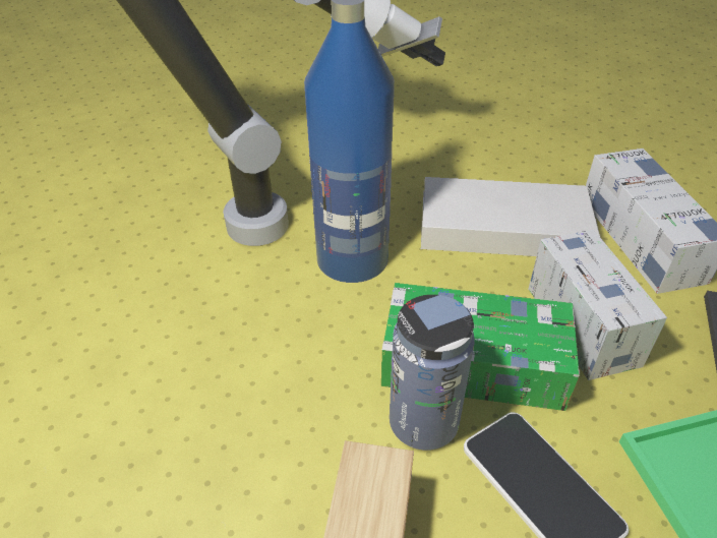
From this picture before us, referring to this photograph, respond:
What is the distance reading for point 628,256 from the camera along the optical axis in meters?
0.780

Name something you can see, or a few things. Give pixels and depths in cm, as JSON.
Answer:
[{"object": "jar", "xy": [429, 370], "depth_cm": 50.2}, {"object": "box", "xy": [500, 215], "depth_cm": 78.4}, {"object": "block", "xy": [367, 517], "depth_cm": 47.4}]

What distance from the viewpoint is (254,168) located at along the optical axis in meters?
0.727

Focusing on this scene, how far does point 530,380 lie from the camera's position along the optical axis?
59.6 centimetres

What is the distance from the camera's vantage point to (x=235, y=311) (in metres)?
0.719

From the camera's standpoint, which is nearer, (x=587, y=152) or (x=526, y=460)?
(x=526, y=460)

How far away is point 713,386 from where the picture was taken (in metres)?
0.638

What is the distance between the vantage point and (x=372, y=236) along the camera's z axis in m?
0.711

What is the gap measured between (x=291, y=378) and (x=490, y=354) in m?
0.203

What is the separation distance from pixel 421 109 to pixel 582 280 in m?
0.504

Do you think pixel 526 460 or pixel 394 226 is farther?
pixel 394 226

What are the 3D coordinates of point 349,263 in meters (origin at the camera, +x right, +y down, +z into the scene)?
(-0.011, -0.006, 0.731)

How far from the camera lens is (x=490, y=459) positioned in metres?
0.572

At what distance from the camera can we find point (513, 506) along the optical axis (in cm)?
54.3

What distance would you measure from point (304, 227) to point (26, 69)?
689 millimetres

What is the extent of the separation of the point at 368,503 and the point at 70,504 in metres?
0.269

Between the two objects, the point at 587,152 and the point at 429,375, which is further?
the point at 587,152

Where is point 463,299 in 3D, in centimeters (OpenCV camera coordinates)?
(10.7, 3.1, 64.8)
